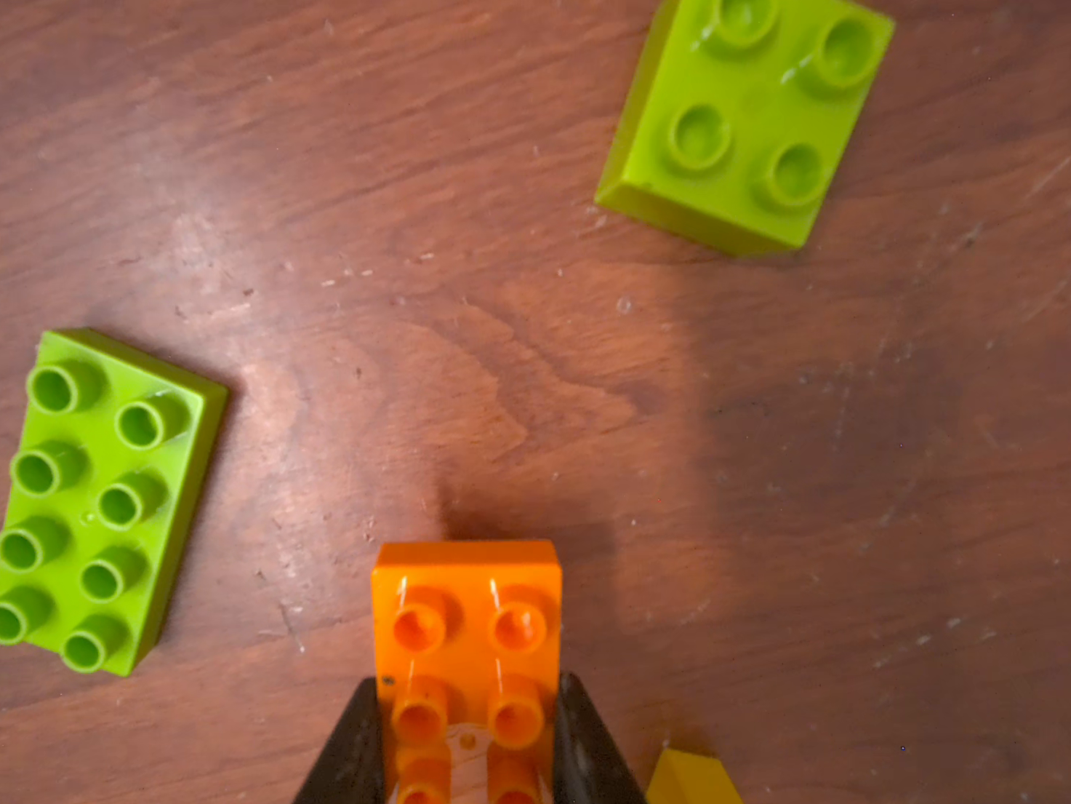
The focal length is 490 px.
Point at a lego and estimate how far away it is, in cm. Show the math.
Pixel: (107, 468)
Opposite edges: (51, 650), (138, 351)
Apparent size = √((138 − 51)² + (650 − 351)²) = 311 px
Real size ≈ 6.4 cm
Distance from the camera = focal length × real size / apparent size = 490 × 6.4 / 311 = 10.1 cm
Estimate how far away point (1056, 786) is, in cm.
12.6
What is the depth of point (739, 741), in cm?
12.2
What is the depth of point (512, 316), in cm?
9.9
